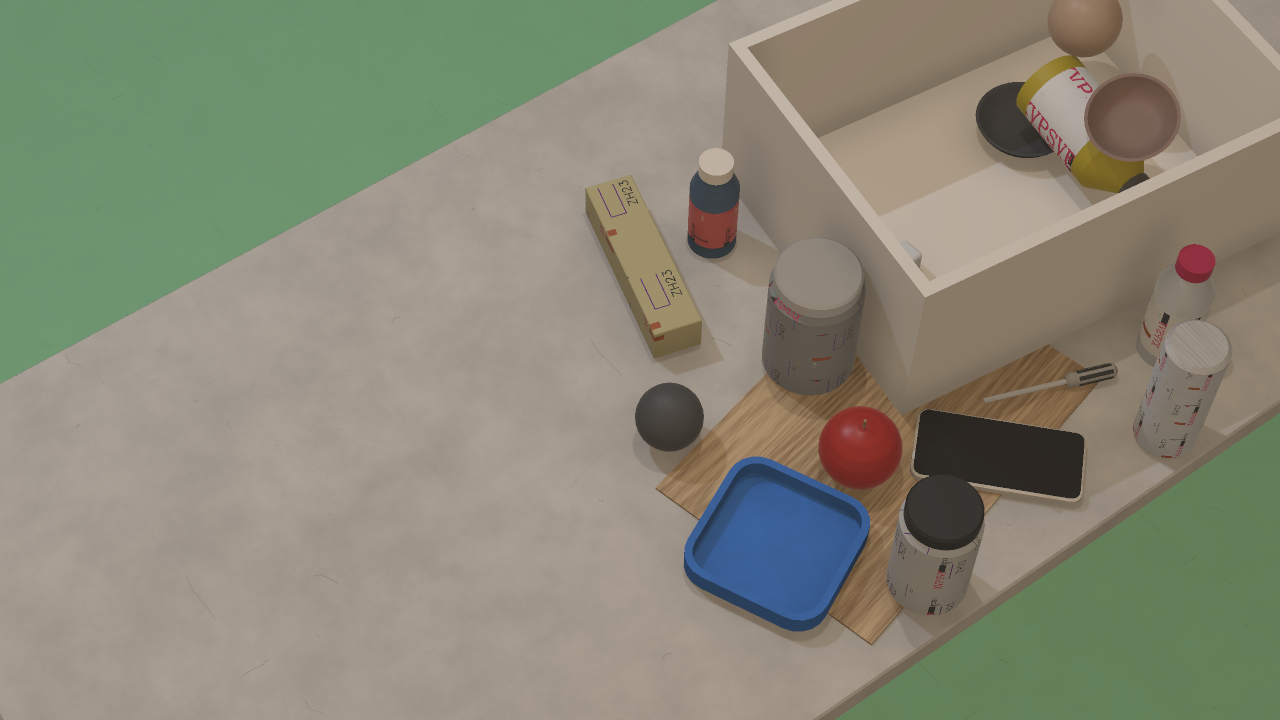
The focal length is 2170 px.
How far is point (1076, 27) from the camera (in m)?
1.899
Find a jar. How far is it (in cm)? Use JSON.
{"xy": [935, 545], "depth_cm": 162.0}
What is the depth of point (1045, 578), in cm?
250.3
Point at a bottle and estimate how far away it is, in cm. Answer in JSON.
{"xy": [1065, 125], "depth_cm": 189.4}
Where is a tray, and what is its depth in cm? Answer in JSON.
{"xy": [776, 543], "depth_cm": 174.5}
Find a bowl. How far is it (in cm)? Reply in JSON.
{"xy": [1132, 117], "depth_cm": 187.0}
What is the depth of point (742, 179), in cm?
192.3
